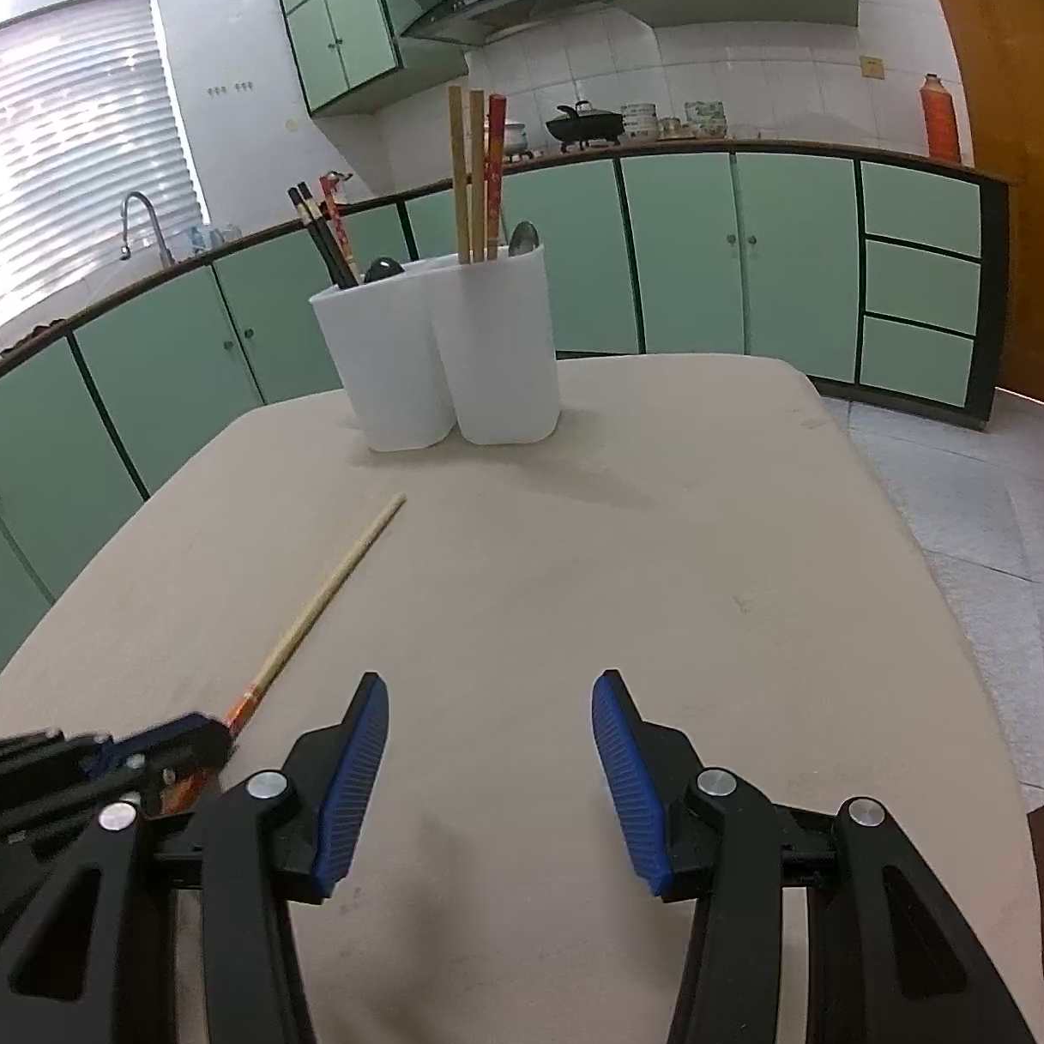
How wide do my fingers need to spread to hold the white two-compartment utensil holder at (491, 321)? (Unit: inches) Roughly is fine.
3

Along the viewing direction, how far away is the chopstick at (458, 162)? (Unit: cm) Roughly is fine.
21

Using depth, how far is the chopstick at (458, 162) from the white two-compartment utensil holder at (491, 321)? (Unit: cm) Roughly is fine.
9

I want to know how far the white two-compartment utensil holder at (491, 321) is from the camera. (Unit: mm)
278

